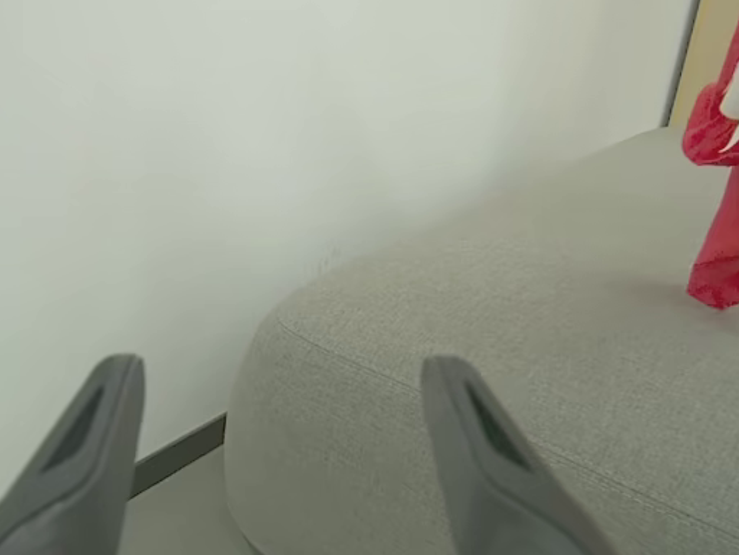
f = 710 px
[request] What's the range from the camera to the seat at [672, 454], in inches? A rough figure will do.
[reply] 17 in
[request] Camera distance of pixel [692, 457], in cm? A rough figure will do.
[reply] 43 cm
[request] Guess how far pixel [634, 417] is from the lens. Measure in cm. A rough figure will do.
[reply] 46 cm
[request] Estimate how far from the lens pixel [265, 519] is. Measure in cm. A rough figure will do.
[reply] 60 cm
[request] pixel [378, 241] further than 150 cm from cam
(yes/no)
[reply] no
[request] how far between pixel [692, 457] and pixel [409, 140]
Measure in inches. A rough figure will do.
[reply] 30 in
